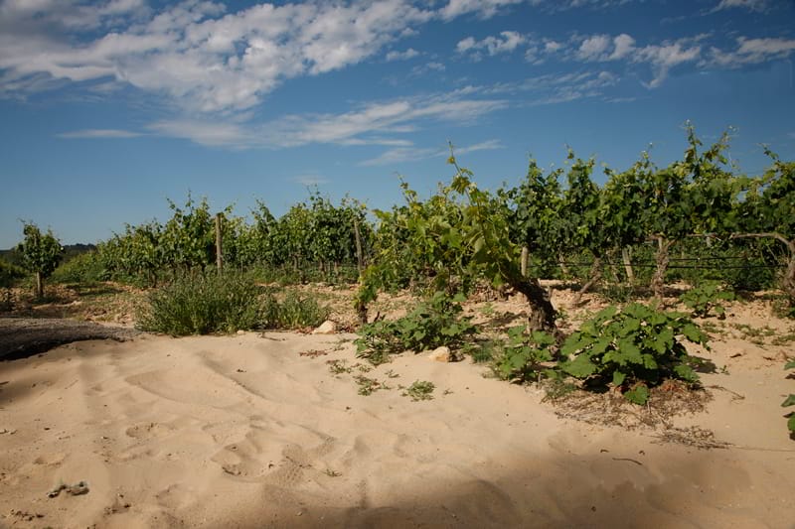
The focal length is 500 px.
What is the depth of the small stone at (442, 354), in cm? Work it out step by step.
Edge pixels: (429, 356), (453, 356)
Real size ≈ 21.5 cm
Size in pixels = 453 − 429 = 24 px
Depth = focal length × real size / size in pixels = 500 × 21.5 / 24 = 447.9 cm
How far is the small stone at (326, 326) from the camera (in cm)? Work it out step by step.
Edge pixels: (312, 331), (336, 331)
Real size ≈ 31.6 cm
Size in pixels = 336 − 312 = 24 px
Depth = focal length × real size / size in pixels = 500 × 31.6 / 24 = 658.3 cm
